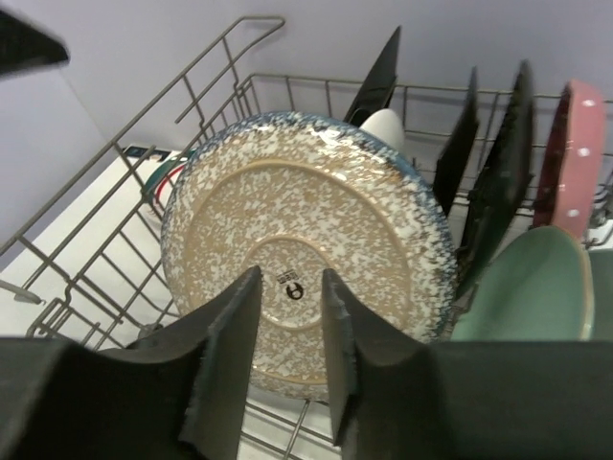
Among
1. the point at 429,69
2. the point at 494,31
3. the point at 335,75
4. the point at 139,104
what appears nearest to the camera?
the point at 494,31

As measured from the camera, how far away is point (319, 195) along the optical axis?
289 millimetres

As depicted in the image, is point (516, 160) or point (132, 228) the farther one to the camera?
point (132, 228)

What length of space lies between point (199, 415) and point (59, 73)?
81.4 centimetres

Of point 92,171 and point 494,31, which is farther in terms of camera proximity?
point 92,171

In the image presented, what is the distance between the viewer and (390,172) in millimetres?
274

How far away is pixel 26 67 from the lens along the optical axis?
20.7 cm

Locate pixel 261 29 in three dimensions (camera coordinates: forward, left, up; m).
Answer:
(0.493, 0.060, 0.273)

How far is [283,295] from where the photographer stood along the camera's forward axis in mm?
326

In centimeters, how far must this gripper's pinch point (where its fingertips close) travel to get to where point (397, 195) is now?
15.1

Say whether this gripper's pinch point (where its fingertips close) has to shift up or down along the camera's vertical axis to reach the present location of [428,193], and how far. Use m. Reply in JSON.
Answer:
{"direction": "up", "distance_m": 0.048}

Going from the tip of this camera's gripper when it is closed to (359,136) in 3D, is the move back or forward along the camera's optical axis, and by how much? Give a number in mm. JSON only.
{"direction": "forward", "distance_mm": 131}

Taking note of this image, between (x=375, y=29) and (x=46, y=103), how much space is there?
592mm

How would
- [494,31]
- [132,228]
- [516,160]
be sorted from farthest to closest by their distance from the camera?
[132,228] > [494,31] > [516,160]

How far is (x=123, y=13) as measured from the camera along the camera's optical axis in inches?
21.56

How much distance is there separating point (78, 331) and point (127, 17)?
0.457 m

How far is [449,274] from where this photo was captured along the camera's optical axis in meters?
0.289

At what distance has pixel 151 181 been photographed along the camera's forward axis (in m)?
0.661

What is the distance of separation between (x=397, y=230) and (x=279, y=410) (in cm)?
24.6

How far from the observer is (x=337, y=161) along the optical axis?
27.9 cm

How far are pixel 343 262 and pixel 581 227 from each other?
0.192 metres

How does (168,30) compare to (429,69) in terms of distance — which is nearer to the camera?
(429,69)

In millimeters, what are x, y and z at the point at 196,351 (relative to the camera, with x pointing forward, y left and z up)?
(71, 21, -22)

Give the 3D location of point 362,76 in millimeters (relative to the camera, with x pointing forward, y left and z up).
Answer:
(493, -73, 210)

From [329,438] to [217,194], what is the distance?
0.860 feet

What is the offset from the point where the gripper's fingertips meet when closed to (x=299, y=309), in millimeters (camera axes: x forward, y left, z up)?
(175, 0, -47)

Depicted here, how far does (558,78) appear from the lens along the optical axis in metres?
0.405
